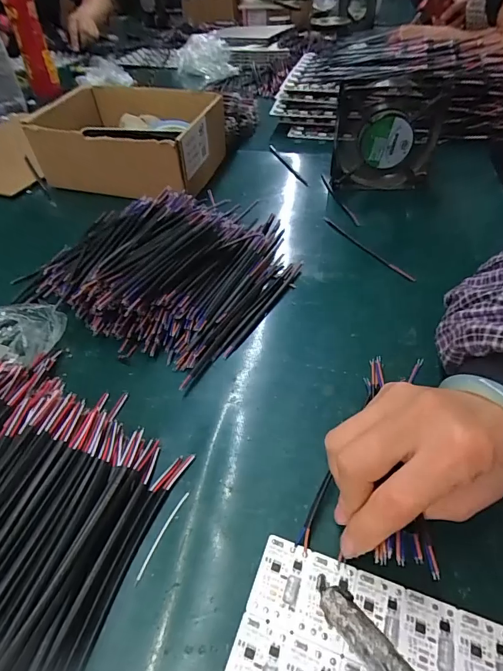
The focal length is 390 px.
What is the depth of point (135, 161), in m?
0.510
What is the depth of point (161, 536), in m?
0.233
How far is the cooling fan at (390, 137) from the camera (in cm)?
48.1
